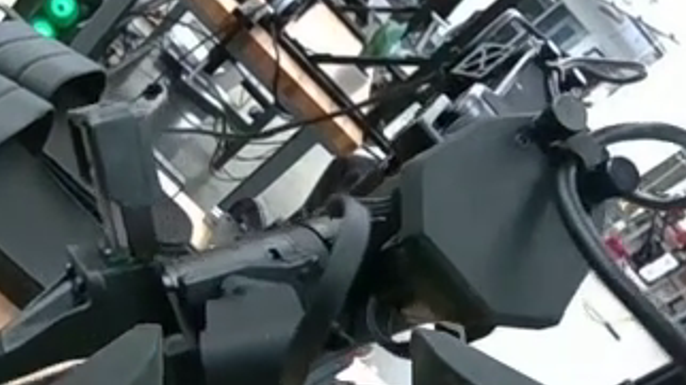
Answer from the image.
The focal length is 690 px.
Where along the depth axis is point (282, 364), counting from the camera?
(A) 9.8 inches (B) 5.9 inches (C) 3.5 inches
(A)
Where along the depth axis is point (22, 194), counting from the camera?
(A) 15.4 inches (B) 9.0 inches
(A)
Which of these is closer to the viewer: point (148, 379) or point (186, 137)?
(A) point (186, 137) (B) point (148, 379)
(B)
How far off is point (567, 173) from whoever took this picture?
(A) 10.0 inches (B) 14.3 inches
(A)
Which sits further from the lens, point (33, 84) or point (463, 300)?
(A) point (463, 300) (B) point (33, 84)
(B)
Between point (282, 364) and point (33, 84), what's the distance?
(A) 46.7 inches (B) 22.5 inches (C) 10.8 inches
(C)
